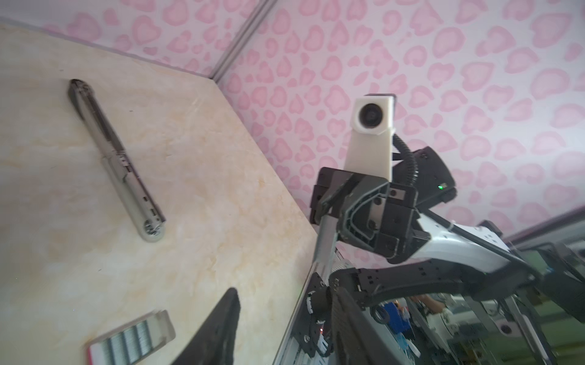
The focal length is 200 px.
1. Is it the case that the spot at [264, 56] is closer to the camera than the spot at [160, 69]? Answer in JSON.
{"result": false}
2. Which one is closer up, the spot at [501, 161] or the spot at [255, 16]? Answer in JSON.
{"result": "spot at [501, 161]"}
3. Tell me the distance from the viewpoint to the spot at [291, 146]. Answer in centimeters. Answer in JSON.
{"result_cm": 79.4}
